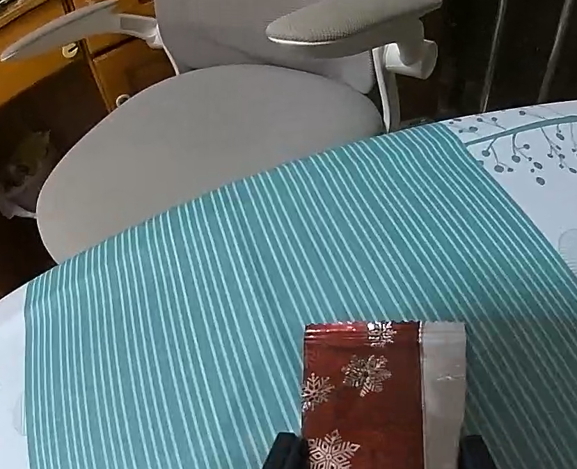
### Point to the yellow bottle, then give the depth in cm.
I don't see a yellow bottle.

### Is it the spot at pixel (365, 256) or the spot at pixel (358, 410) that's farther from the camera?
Looks like the spot at pixel (365, 256).

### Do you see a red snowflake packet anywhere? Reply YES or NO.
YES.

